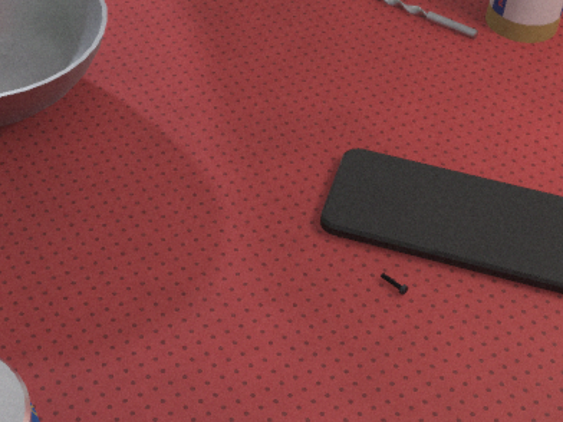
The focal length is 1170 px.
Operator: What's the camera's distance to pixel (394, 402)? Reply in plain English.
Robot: Depth: 59.9 cm.
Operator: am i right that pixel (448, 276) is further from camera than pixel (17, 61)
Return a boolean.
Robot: False
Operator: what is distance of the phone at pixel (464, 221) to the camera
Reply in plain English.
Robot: Approximately 68.8 cm.
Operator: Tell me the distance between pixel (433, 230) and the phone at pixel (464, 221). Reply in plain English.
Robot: Around 2.1 cm.
